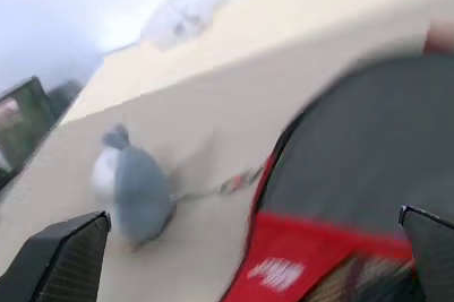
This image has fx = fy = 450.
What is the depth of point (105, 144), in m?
0.352
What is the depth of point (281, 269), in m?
0.249
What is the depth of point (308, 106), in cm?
33.0
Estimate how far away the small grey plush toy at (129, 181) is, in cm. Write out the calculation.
True size ≈ 9.0 cm
Edge pixels: (105, 135), (157, 236)
Apparent size = √((157 - 105)² + (236 - 135)²) = 114 px
Distance = focal length · true size / apparent size = 450 · 9.0 / 114 = 35.5 cm
